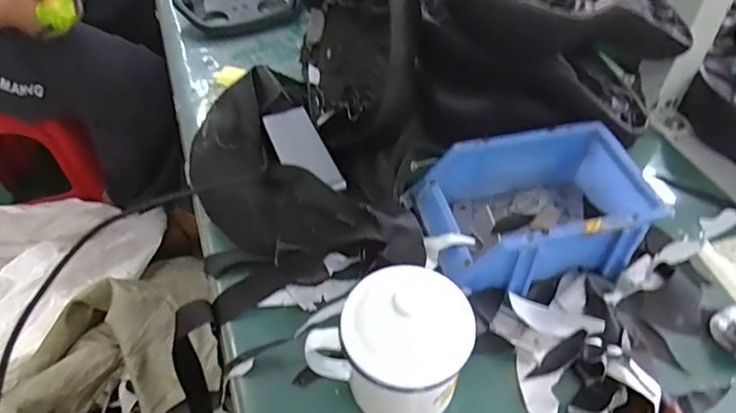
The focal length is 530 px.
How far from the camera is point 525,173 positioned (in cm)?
51.2

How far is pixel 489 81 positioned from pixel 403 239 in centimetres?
18.5

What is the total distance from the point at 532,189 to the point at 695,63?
8.97 inches

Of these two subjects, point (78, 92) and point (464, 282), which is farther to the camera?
point (78, 92)

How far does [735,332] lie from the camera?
1.368ft

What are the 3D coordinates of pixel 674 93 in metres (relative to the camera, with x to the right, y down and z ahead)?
(0.338, -0.125, 0.588)

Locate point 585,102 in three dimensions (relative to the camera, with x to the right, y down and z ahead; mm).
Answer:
(202, -96, 493)

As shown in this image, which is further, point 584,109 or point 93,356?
point 93,356

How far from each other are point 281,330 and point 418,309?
5.98 inches

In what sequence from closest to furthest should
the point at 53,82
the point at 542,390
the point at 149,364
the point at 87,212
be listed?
the point at 542,390, the point at 149,364, the point at 53,82, the point at 87,212

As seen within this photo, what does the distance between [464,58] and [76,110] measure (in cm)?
96.7

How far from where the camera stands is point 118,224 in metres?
1.031

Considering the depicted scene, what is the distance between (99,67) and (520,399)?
1.095 metres

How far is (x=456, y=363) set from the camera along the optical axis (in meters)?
0.330

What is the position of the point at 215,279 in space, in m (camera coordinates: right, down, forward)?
(-0.136, 0.065, 0.474)

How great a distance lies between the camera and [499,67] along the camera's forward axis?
49.9cm

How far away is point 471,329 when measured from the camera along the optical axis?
33.8 cm

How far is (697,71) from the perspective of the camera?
0.578 metres

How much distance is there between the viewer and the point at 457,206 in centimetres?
51.5

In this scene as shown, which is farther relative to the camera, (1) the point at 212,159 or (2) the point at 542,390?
(1) the point at 212,159

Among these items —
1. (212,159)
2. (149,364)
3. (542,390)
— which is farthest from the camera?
(149,364)

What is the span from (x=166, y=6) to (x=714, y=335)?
83.6cm

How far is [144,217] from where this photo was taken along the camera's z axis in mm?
1061
